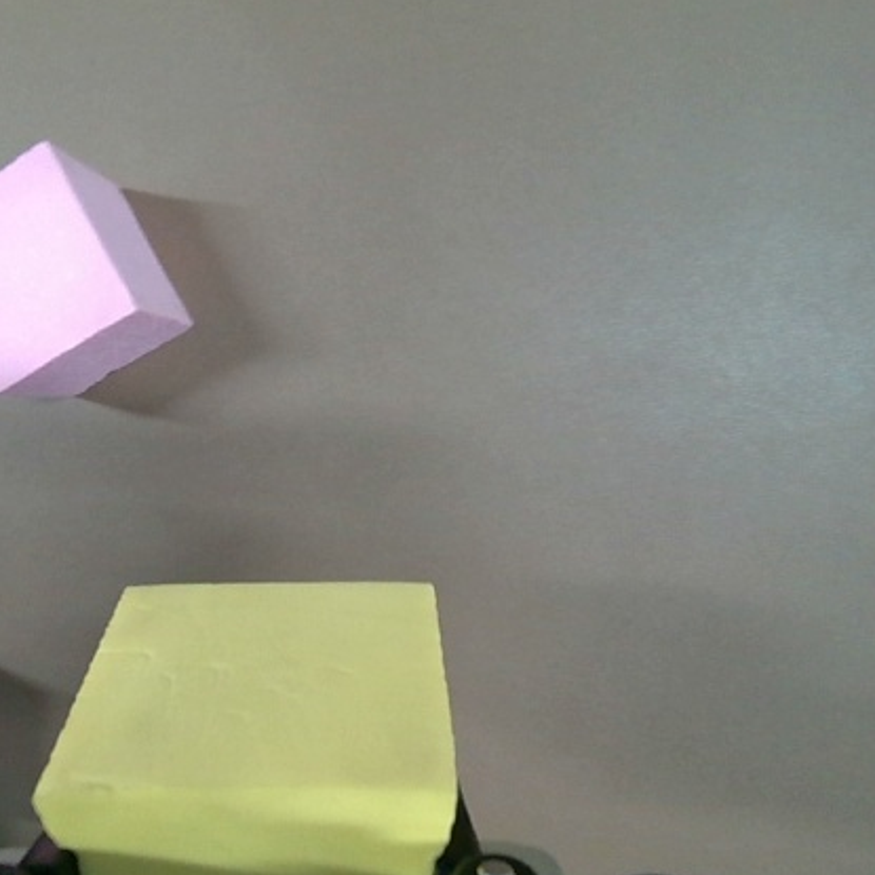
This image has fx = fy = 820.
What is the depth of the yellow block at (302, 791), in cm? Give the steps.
Actual span ≈ 6.1 cm
Edge pixels: (36, 791), (456, 791)
Span in the image = 456 − 36 = 420 px
Depth = focal length × actual span ÷ span in the image = 820 × 6.1 ÷ 420 = 11.9 cm
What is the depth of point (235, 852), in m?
0.119
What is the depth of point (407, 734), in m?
0.127
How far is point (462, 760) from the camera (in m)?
0.328
